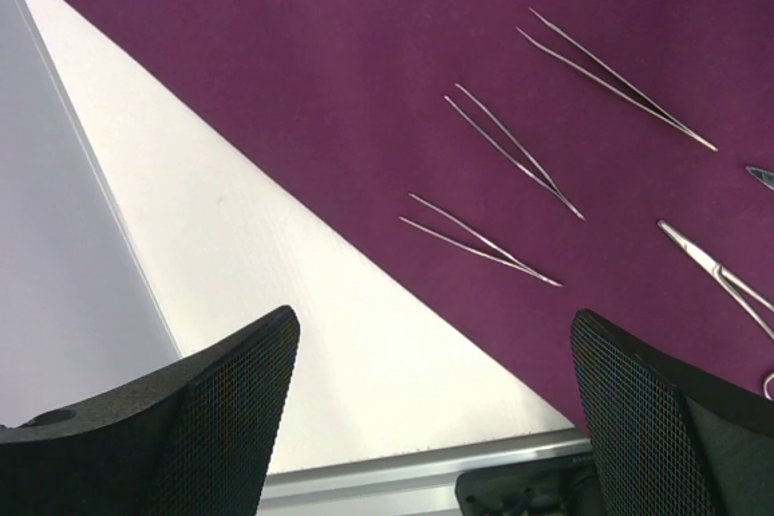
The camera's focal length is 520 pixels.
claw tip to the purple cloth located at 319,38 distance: 20.1 cm
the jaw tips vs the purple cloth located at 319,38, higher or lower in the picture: lower
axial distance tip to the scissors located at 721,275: 9.6 cm
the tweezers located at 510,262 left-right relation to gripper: right
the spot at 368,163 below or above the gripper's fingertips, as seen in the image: above
